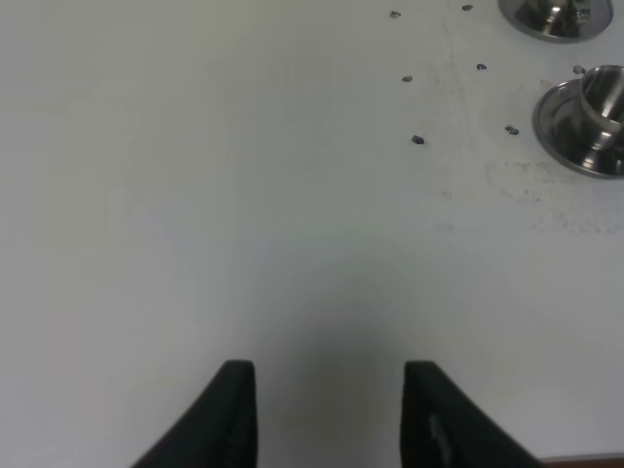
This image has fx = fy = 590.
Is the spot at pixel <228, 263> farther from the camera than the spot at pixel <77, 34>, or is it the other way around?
The spot at pixel <77, 34>
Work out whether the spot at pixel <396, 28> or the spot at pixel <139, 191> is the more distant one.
The spot at pixel <396, 28>
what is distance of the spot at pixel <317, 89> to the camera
46.4 cm
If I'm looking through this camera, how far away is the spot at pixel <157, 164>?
42.1 cm
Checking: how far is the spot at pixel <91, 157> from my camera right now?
42.3 cm
